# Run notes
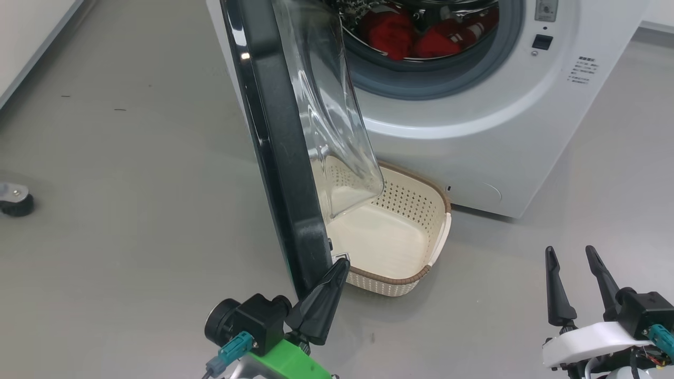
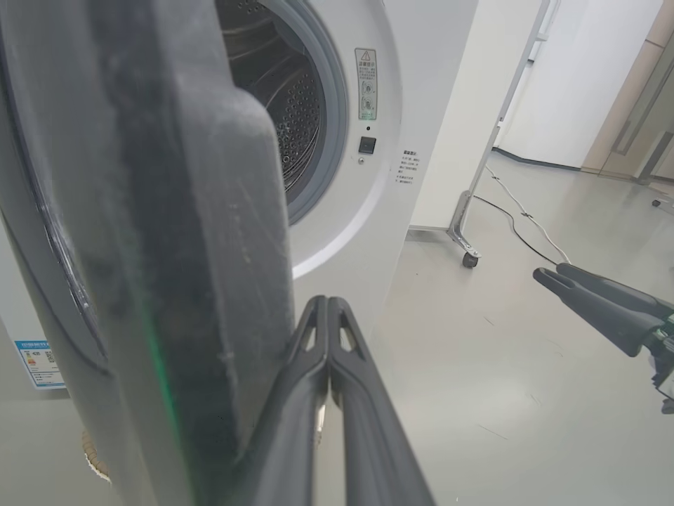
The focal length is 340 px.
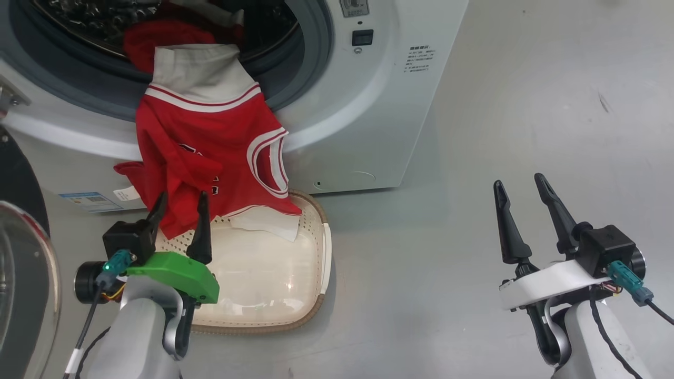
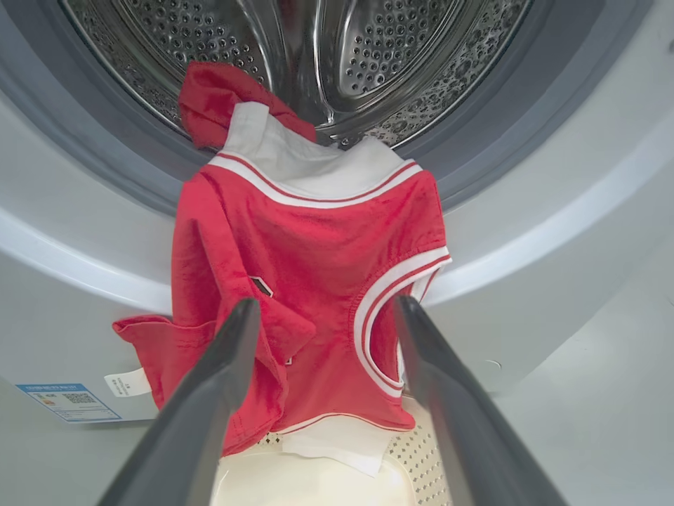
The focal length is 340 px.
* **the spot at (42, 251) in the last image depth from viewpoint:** 20.8 cm.
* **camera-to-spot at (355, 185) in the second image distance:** 47.6 cm.
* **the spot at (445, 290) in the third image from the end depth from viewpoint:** 118.4 cm.
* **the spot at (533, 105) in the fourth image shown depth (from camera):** 20.2 cm.
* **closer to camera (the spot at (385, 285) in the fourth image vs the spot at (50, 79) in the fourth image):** The spot at (50, 79) in the fourth image.
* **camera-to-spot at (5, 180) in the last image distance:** 17.5 cm.
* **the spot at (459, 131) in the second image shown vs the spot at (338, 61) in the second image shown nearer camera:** The spot at (338, 61) in the second image shown.
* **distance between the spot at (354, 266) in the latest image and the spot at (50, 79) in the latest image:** 19.5 cm.
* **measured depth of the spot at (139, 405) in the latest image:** 34.2 cm.
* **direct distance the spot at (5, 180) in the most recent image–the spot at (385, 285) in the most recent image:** 23.3 cm.
